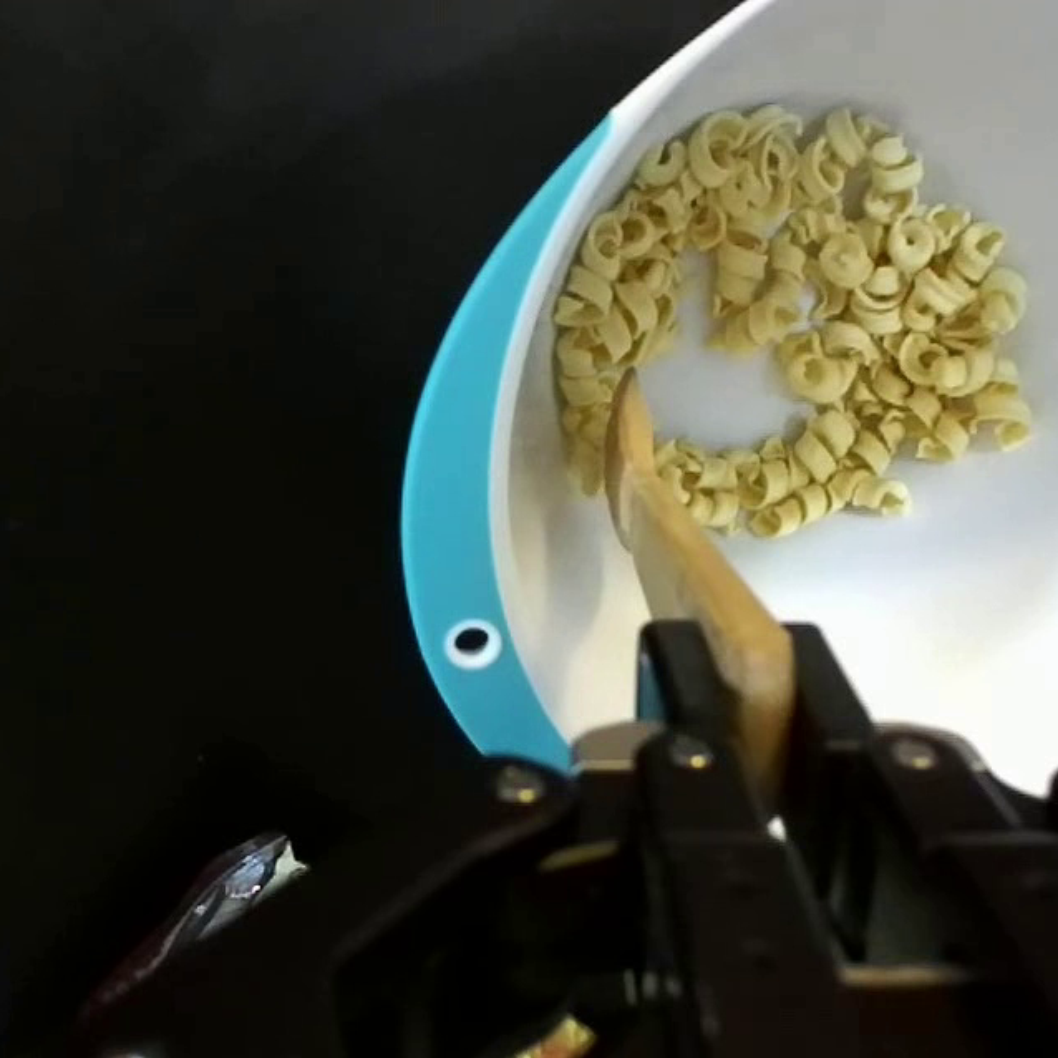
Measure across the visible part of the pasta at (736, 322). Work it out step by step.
Physical span ~ 17.9 cm
Opposite edges: (555, 329), (1025, 311)
Span in the image = sqrt((1025 - 555)**2 + (329 - 311)**2) = 470 px
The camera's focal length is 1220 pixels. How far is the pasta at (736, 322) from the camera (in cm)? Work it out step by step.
Distance from the camera = focal length * physical span / span in the image = 1220 * 17.9 / 470 = 46.5 cm
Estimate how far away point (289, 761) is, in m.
0.50
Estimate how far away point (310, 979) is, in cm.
9.4
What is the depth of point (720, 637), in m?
0.16
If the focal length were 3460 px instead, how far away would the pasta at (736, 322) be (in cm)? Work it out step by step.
Distance from the camera = focal length * physical span / span in the image = 3460 * 17.9 / 470 = 131.8 cm
